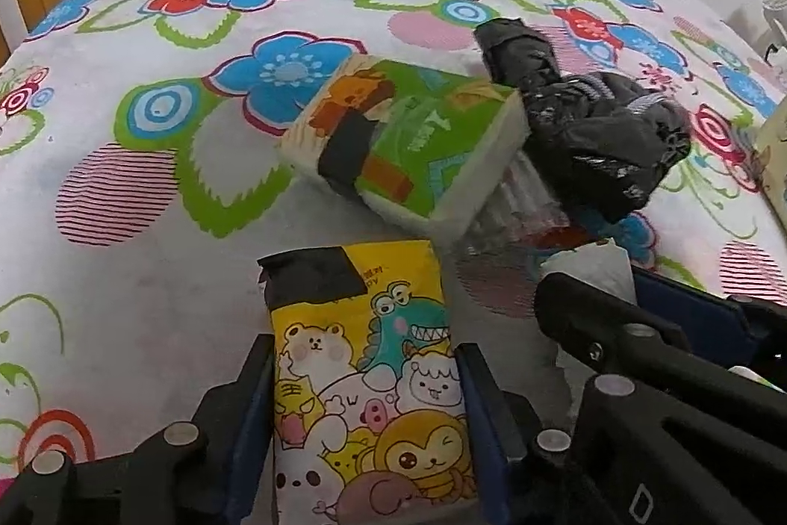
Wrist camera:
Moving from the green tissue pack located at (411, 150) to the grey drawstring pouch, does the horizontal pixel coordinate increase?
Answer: yes
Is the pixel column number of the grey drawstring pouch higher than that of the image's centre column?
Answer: yes
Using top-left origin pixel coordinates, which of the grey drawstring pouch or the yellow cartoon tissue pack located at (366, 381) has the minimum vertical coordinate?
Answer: the grey drawstring pouch
